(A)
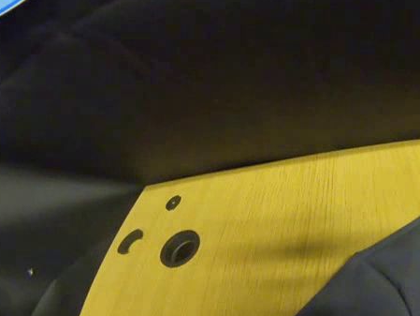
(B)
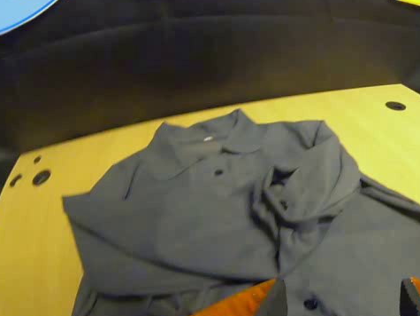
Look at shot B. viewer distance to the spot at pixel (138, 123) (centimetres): 66.2
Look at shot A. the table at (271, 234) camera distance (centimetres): 27.4
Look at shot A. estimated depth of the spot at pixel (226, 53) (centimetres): 24.2
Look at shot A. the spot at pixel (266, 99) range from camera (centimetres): 27.5
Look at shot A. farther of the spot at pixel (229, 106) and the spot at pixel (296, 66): spot at pixel (229, 106)
